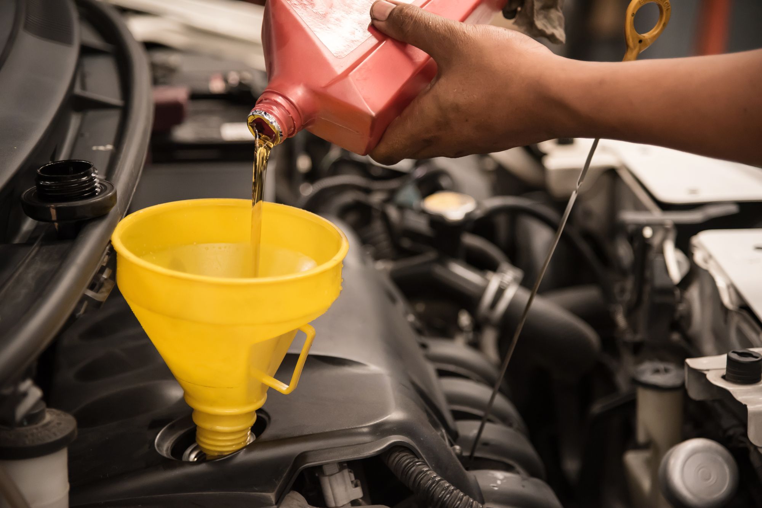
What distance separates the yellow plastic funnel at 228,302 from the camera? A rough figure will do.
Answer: 55 centimetres
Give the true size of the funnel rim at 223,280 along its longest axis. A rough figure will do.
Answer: 13 centimetres
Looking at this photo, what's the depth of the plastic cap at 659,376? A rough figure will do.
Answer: 80 centimetres
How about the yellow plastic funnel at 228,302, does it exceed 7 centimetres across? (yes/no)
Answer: yes
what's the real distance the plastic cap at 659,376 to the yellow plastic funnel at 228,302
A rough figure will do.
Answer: 39 centimetres
